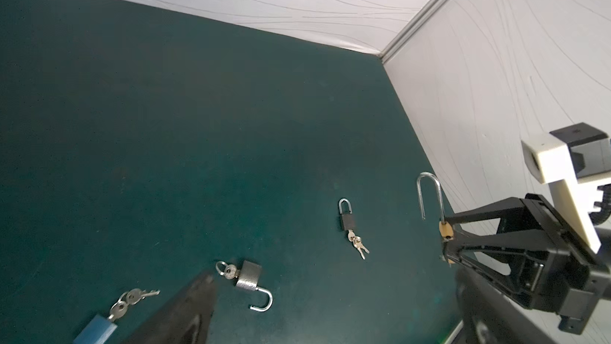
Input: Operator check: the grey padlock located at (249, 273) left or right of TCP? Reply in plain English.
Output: Should be left.
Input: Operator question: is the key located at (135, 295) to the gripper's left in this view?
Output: yes
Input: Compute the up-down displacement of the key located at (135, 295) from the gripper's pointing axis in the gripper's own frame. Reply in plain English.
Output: 18.3 centimetres down in the wrist view.
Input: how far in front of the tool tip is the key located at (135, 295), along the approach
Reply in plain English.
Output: Roughly 12.2 centimetres.
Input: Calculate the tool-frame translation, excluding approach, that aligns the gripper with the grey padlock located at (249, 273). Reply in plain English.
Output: The gripper should go 11.7 centimetres left and 21.9 centimetres down.
